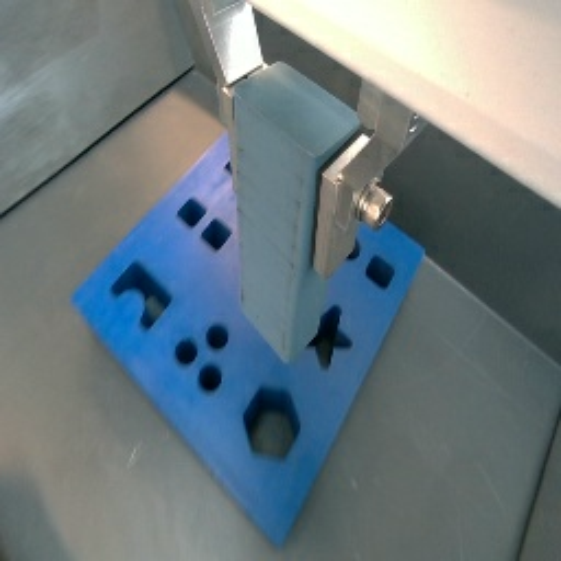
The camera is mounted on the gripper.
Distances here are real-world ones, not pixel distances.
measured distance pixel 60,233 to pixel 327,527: 0.357 m
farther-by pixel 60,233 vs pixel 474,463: 0.090 m
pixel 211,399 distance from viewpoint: 0.259 m
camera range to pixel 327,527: 0.271 m
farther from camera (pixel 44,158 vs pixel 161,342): pixel 44,158
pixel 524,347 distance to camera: 0.336 m
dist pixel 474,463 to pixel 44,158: 0.516 m
